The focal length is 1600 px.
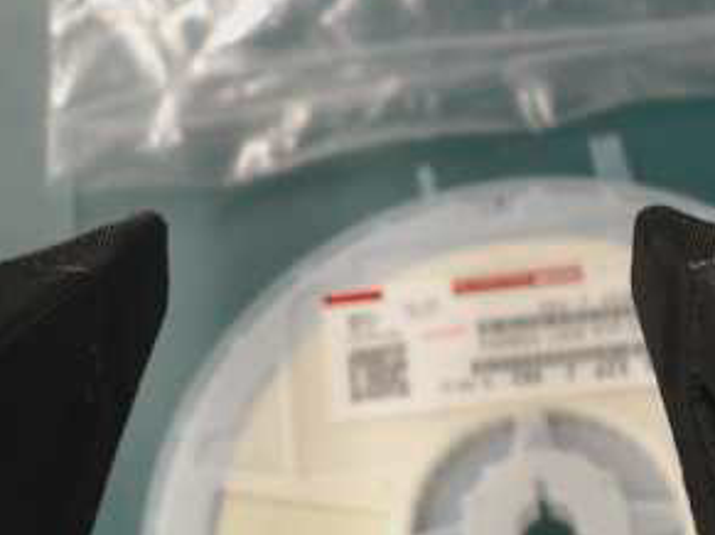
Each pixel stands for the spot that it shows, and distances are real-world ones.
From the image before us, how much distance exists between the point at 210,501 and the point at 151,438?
2.8 cm

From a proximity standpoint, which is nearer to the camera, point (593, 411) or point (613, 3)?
point (593, 411)

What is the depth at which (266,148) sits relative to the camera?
403mm

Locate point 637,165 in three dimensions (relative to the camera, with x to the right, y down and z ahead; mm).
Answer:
(68, -25, 387)

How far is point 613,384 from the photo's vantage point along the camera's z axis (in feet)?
1.153

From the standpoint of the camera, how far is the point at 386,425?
35.4 centimetres

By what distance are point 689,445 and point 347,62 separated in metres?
0.285

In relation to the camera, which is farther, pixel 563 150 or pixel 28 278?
pixel 563 150

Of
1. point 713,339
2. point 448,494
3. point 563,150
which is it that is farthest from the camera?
point 563,150

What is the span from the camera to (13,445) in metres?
0.118

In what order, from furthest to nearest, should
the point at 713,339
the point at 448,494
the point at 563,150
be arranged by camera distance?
the point at 563,150
the point at 448,494
the point at 713,339

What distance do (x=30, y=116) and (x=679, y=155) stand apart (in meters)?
0.167

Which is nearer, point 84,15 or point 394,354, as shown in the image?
point 394,354

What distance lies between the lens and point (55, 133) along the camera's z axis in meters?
0.414

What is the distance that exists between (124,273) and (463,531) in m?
0.212

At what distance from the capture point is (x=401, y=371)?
360 millimetres

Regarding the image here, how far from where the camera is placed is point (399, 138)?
1.313 feet

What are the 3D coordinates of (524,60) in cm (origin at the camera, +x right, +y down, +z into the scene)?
(4.3, -5.3, 40.5)

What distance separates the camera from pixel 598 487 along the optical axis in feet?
1.115

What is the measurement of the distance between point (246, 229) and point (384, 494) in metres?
0.082

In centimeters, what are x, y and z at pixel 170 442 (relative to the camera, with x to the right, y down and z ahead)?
(-4.1, 3.9, 35.8)

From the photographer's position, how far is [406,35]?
41.2 cm

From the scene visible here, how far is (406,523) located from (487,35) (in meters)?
0.134
